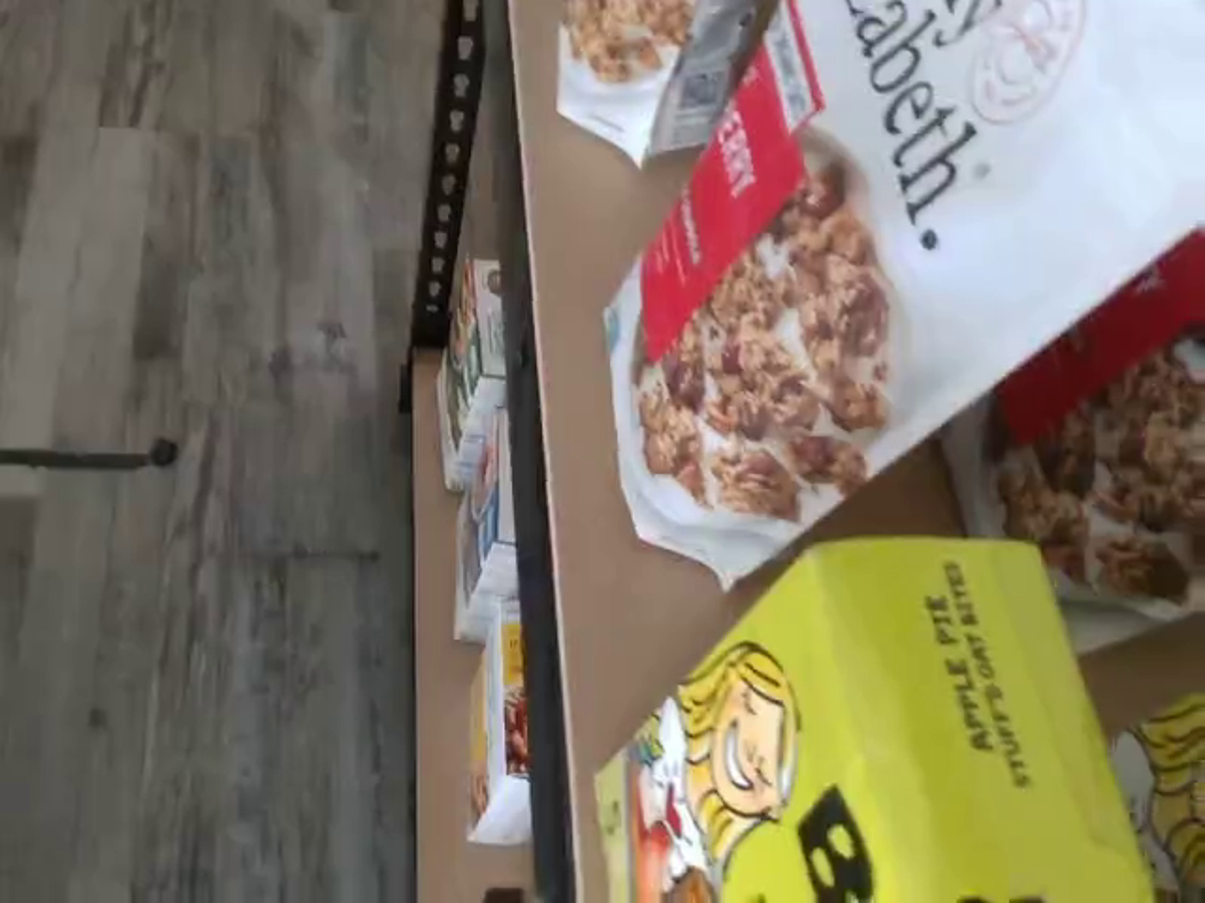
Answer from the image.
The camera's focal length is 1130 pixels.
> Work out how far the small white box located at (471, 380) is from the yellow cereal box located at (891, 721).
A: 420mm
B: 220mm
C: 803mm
C
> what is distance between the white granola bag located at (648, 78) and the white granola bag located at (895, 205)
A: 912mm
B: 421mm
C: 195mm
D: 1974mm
C
